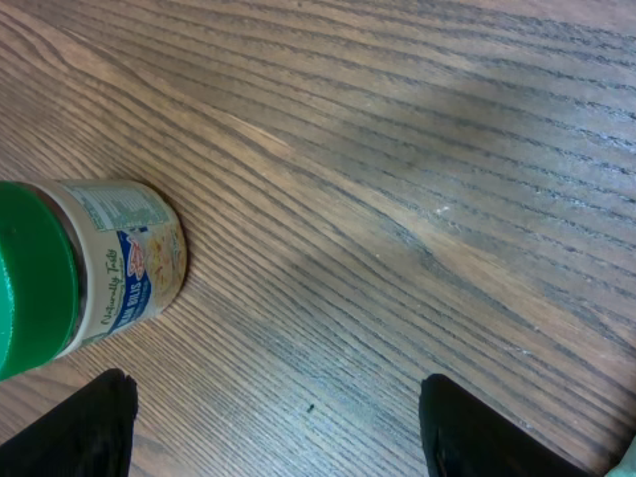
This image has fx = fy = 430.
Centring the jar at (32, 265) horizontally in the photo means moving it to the right.
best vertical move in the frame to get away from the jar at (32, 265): down
